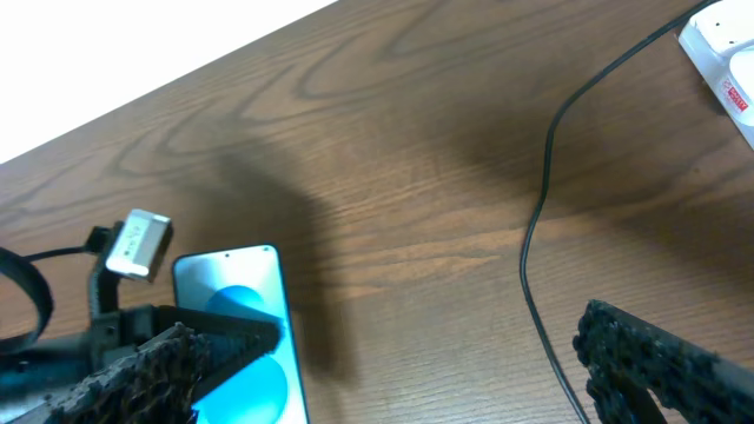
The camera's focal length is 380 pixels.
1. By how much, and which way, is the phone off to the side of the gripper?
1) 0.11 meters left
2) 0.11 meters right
1)
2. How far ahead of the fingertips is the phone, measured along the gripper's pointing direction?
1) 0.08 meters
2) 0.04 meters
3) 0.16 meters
3)
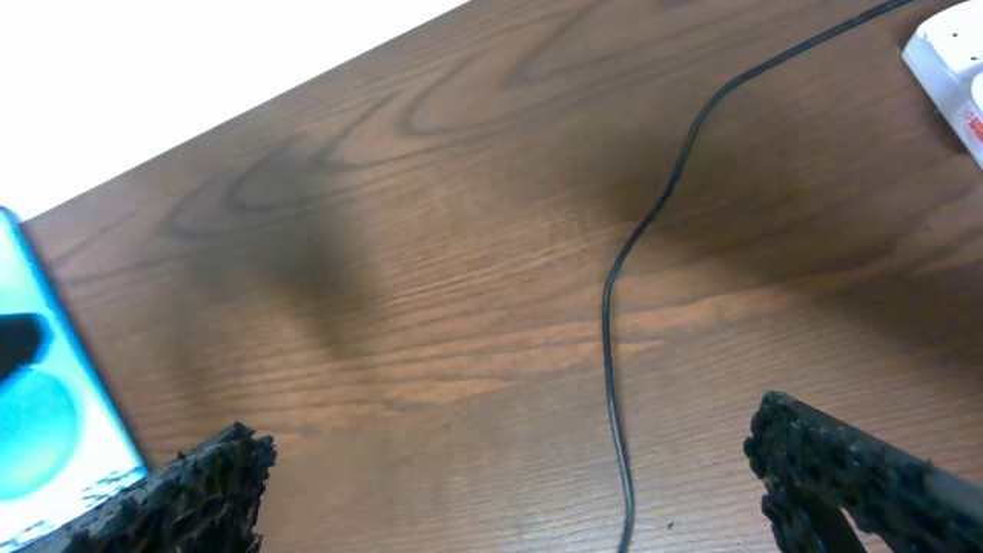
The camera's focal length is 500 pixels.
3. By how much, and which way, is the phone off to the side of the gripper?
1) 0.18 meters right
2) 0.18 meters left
2)
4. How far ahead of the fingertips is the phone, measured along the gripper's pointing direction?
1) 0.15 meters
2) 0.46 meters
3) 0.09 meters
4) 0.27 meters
3)
